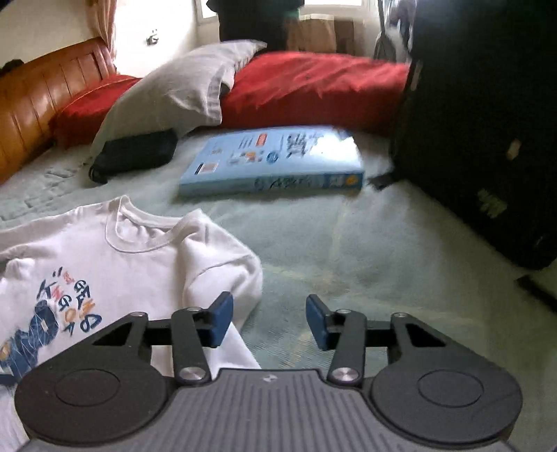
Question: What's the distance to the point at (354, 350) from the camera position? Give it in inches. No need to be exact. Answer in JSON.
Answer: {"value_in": 3}

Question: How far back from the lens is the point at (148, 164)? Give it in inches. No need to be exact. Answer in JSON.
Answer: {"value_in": 18}

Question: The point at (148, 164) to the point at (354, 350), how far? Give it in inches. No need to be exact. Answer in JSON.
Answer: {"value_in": 20}

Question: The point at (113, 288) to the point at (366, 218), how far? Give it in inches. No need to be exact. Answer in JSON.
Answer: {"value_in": 11}

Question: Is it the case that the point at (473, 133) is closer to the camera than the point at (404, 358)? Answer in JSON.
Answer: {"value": false}

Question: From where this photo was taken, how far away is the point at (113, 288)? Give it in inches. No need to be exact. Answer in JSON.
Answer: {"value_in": 9}

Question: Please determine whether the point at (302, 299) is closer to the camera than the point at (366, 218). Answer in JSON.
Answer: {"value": true}

